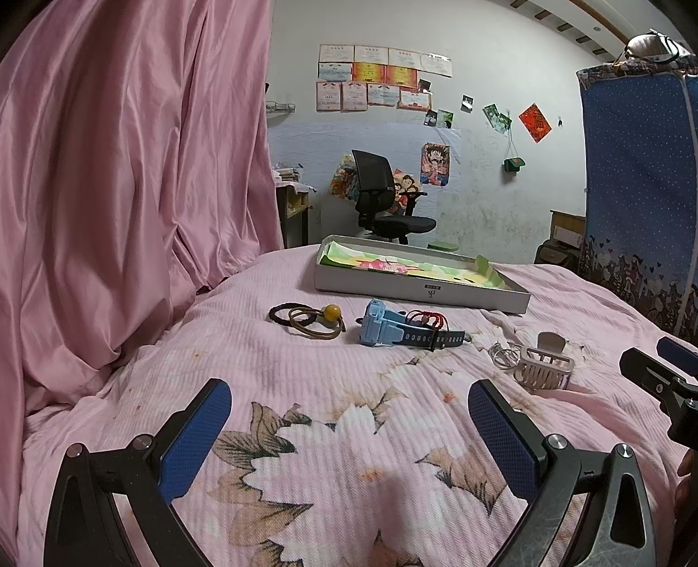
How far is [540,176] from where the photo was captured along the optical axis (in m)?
2.184

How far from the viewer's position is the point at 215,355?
0.686 feet

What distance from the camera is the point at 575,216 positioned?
138.1cm

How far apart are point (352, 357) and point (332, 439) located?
0.270 feet

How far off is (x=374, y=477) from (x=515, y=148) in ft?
9.428

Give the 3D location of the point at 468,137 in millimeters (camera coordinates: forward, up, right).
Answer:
(2091, 1286, 1030)

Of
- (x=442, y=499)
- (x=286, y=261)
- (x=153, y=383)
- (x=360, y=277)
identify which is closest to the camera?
(x=442, y=499)

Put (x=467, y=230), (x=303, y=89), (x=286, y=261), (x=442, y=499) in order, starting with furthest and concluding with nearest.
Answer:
(x=467, y=230) > (x=303, y=89) > (x=286, y=261) > (x=442, y=499)

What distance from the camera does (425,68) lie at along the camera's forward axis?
6.184 ft

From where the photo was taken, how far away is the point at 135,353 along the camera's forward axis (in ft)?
1.098

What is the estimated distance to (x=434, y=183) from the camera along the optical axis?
2215 mm

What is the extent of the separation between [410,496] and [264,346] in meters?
0.165

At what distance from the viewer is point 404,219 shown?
6.293ft

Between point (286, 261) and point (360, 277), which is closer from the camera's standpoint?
point (360, 277)

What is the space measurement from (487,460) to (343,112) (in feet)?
7.890

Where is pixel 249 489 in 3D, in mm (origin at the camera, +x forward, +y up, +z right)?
(104, -98, -49)

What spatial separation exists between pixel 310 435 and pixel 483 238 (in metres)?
2.600

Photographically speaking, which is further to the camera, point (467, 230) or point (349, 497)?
point (467, 230)

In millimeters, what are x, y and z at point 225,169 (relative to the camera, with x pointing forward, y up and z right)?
(981, 455, -481)

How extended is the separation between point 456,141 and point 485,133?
316mm

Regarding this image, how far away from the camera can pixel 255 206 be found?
1.052 meters

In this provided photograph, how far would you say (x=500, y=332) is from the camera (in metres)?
0.321

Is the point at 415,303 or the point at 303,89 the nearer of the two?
the point at 415,303
